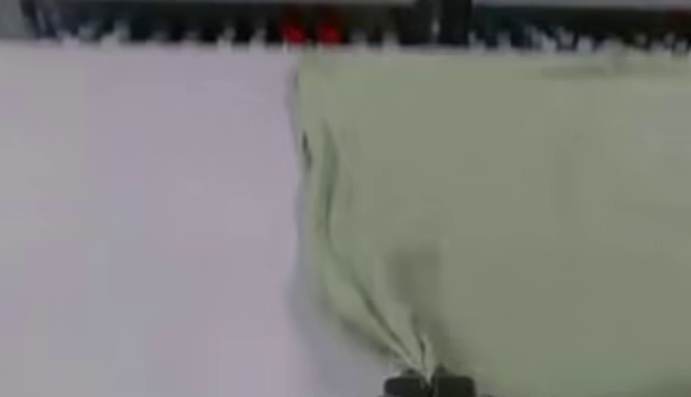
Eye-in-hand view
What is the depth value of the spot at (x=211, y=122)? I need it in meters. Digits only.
0.481
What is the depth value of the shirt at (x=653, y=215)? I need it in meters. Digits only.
0.368
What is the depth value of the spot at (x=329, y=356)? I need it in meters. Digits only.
0.271
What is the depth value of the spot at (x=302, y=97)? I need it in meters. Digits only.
0.504
